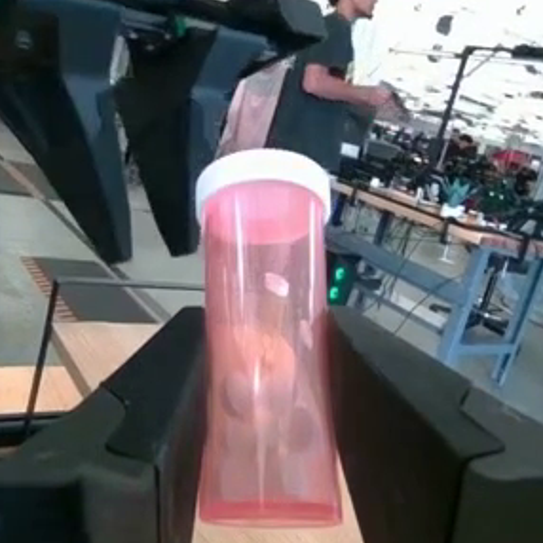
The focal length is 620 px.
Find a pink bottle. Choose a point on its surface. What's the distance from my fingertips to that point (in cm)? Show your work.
Where the fingertips would meet: at (272, 335), depth ≈ 10.9 cm
Pink bottle: at (264, 342), depth ≈ 10.2 cm
Ahead = object depth - fingertip depth = 10.2 - 10.9 = -0.7 cm
Right of the fingertips ≈ -0.2 cm
Down from the fingertips ≈ 0.0 cm
Straight-line distance = √(ahead² + right² + down²) = √((-0.7)² + (-0.2)² + 0.0²) = 0.7 cm
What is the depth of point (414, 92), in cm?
464.5
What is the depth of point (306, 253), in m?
0.11
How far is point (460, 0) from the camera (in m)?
4.50
